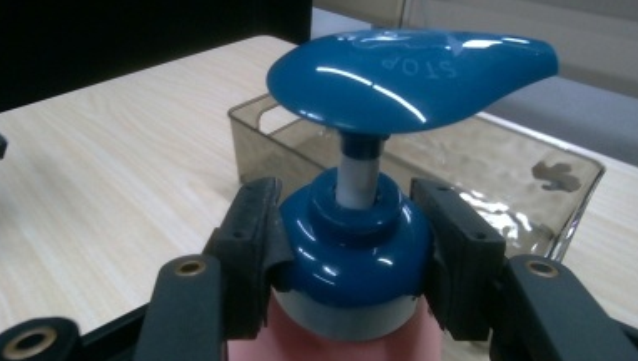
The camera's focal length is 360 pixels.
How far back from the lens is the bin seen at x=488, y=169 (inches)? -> About 13.5 in
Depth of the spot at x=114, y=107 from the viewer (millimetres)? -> About 461 mm
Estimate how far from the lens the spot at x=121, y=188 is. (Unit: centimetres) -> About 34.4 cm
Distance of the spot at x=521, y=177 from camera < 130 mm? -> No
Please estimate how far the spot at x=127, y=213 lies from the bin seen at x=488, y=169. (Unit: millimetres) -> About 333 mm
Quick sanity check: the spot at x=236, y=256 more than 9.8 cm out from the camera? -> No
